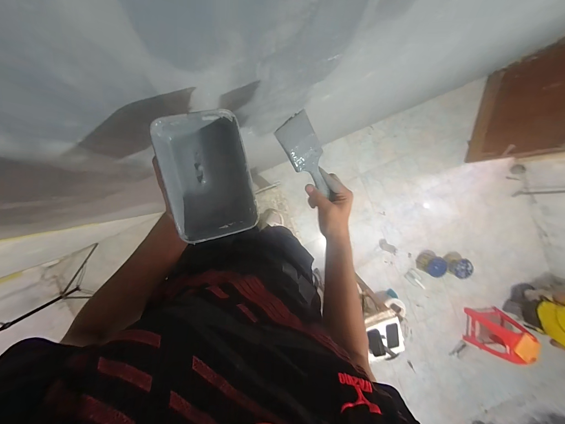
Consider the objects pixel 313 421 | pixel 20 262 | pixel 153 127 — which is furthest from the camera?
pixel 20 262

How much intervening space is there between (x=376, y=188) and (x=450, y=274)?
41.15 inches

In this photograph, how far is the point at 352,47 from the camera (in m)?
0.47

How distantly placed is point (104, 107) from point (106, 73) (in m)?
0.07

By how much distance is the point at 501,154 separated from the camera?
7.157 ft

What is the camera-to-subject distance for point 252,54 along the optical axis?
351mm

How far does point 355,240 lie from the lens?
2.42 metres

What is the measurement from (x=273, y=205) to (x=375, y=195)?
132.3 centimetres

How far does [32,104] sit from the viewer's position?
26.9 centimetres

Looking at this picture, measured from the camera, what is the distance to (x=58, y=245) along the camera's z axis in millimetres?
1651

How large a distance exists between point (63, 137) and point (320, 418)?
45.9 cm

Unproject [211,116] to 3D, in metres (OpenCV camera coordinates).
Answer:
(-0.099, -0.135, 0.360)

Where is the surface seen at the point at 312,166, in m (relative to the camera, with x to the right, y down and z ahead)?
(0.054, -0.082, 0.460)

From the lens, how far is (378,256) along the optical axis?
242.8 cm

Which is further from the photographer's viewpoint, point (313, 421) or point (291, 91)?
point (291, 91)

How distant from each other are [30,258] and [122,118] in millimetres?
1819

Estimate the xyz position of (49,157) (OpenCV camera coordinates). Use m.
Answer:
(-0.352, -0.083, 0.387)

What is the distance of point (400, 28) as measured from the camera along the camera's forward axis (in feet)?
1.60

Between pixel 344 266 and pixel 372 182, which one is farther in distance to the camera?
pixel 372 182

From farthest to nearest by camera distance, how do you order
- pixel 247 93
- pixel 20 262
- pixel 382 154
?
pixel 382 154, pixel 20 262, pixel 247 93

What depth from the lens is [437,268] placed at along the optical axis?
2.35 metres

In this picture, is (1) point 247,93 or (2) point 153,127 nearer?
(2) point 153,127

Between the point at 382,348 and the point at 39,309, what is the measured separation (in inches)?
87.75
